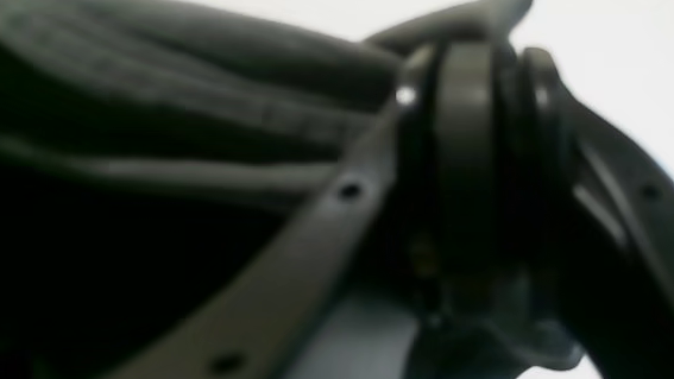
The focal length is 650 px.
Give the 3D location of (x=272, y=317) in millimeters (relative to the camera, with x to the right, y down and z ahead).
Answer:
(-6, 12, 67)

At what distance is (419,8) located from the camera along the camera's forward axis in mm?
377

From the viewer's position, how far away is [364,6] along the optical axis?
35.7 cm

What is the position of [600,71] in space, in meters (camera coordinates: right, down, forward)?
(0.184, -0.082, 0.426)

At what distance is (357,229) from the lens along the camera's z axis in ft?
0.26

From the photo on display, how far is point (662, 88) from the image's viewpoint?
45.3cm

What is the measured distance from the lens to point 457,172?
0.09 meters

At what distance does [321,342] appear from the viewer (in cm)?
6.9

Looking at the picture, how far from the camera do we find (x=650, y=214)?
71 mm

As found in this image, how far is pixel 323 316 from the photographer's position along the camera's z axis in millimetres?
69

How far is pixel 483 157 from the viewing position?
0.09m

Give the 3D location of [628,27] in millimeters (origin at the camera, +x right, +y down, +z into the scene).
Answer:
(233, -130, 482)
